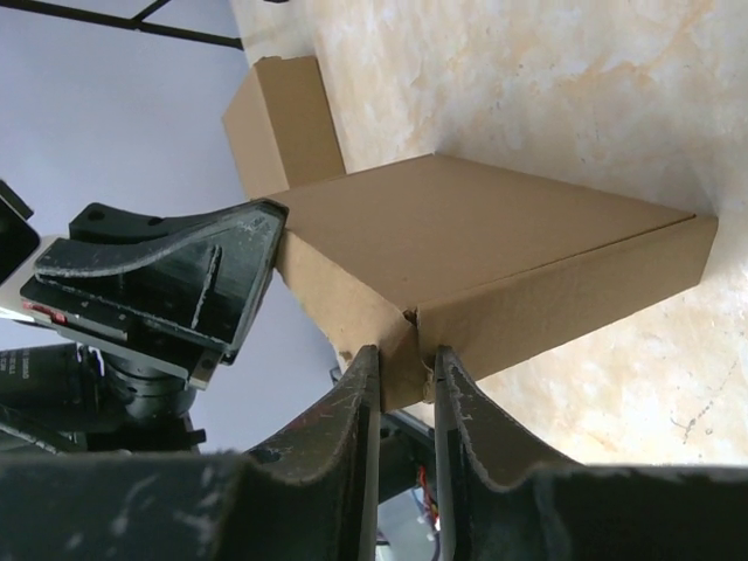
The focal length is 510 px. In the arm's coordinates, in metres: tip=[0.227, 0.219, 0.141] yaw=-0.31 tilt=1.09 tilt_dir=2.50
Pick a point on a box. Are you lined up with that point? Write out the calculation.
Box: pixel (485, 260)
Where the gripper would land if lowered straight down: (504, 321)
Offset right in the image ≈ -0.015 m
Offset up in the image ≈ 0.014 m
Image right, in the arm's axes = (cos(yaw), sin(yaw)) = (cos(-0.31), sin(-0.31)) = (0.952, -0.305)
Image up, in the arm's axes = (-sin(yaw), cos(yaw)) = (0.305, 0.952)
Move = offset right × image right + offset up × image up = -0.015 × (0.952, -0.305) + 0.014 × (0.305, 0.952) = (-0.010, 0.018) m
Goal = tip + move = (0.227, 0.219) + (-0.010, 0.018) = (0.217, 0.237) m
Length of the move = √((-0.010)² + 0.018²) = 0.021 m
Lined up (within 0.02 m)? 0.021 ≥ 0.02, so no
